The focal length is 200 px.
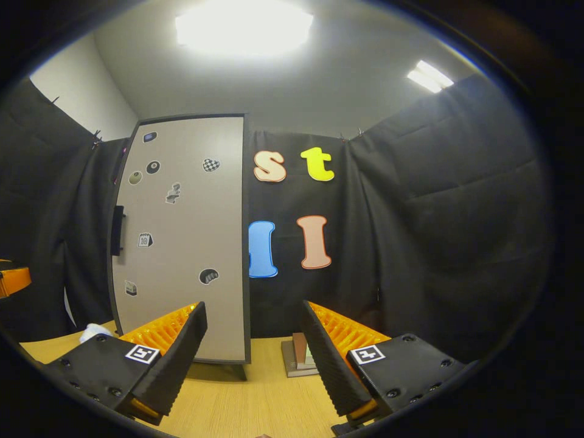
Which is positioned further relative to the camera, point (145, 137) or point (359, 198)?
point (359, 198)

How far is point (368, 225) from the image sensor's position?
96.7 cm

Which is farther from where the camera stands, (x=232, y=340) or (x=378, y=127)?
(x=378, y=127)

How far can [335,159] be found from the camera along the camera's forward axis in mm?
1180

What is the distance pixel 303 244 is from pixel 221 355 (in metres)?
0.741

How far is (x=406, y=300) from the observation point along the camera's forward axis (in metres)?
0.703

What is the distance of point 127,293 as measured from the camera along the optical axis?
1.080 ft

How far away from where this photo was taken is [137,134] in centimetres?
42.4

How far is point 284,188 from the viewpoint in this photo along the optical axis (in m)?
1.063

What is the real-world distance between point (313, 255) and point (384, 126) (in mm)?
944

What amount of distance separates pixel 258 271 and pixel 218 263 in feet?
1.773

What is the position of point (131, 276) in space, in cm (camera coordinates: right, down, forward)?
(-39.5, 16.7, 34.5)

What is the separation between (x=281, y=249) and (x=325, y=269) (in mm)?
273

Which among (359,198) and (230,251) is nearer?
(230,251)

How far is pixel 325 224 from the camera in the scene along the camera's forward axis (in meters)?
1.058

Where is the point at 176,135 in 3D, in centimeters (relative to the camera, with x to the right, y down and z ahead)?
(-32.8, -29.0, 45.4)

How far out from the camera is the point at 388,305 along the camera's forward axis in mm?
755

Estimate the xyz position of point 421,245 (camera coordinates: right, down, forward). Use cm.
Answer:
(59.3, 12.5, 73.1)

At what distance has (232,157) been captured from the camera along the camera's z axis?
47.1 cm

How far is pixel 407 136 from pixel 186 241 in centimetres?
111.0

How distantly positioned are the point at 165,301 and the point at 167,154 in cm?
45.3
